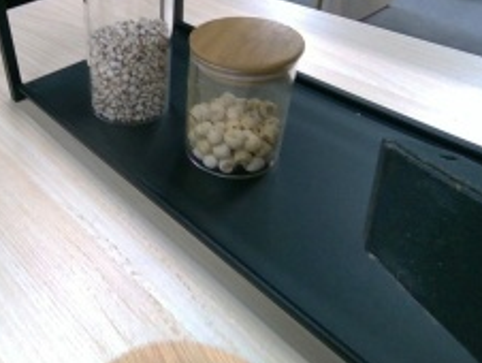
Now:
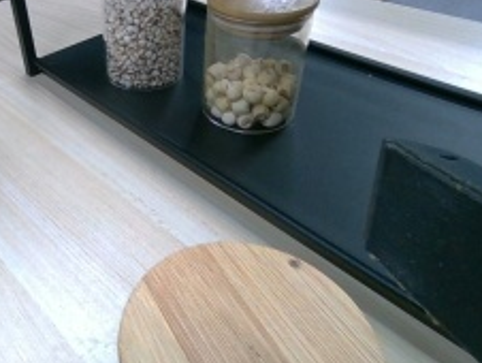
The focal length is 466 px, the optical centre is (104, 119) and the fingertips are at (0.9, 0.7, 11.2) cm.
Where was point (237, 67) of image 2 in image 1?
[222, 107]
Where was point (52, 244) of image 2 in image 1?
[22, 294]
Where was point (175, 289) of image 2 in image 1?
out of view
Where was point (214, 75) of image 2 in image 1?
[196, 117]
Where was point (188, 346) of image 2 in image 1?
out of view
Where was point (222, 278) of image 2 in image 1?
out of view
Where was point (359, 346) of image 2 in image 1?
out of view
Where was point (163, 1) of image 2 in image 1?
[147, 37]
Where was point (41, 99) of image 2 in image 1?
[24, 128]
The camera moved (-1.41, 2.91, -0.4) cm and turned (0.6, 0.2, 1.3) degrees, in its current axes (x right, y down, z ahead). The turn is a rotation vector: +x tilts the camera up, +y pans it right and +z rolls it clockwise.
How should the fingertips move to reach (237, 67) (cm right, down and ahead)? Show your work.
Match in image 1: (222, 107)
Lens distortion: small
Without the rotation = (222, 107) rotated by (-0.6, -0.2, -1.3) degrees = (220, 109)
Parallax in y = 109 − 67 = 42 px
Pixels from centre = 109 − 119 = -10 px
Depth = (focal length × move down − pixels from centre × move ahead) / parallax = (466 × 2.91 − (-10) × (-0.4)) / 42 = (1356.06 − 4) / 42 = 1352.06 / 42 = 32.2 cm
Right of the camera = (x − centre x) × depth / focal length = (237 − 104) × 32.2 / 466 = 9.2 cm
Down from the camera = (y − centre y) × depth / focal length = (67 − 119) × 32.2 / 466 = -3.6 cm
Offset = (right, down, depth) − fingertips = (9.2, -3.6, 32.2) − (0.9, 0.7, 11.2) = (8.3, -4.3, 21.0) cm
Is that point where the fingertips would close? no
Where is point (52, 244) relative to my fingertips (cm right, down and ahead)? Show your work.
Match in image 1: (22, 294)
Lens distortion: small
Without the rotation = (22, 294) rotated by (-0.6, -0.2, -1.3) degrees = (24, 302)
Parallax in y = 302 − 244 = 58 px
Pixels from centre = 302 − 119 = 183 px
Depth = (focal length × move down − pixels from centre × move ahead) / parallax = (466 × 2.91 − 183 × (-0.4)) / 58 = (1356.06 − (-73.2)) / 58 = 1429.26 / 58 = 24.6 cm
Right of the camera = (x − centre x) × depth / focal length = (52 − 104) × 24.6 / 466 = -2.7 cm
Down from the camera = (y − centre y) × depth / focal length = (244 − 119) × 24.6 / 466 = 6.6 cm
Offset = (right, down, depth) − fingertips = (-2.7, 6.6, 24.6) − (0.9, 0.7, 11.2) = (-3.6, 5.9, 13.4) cm
Is that point where the fingertips would close? no
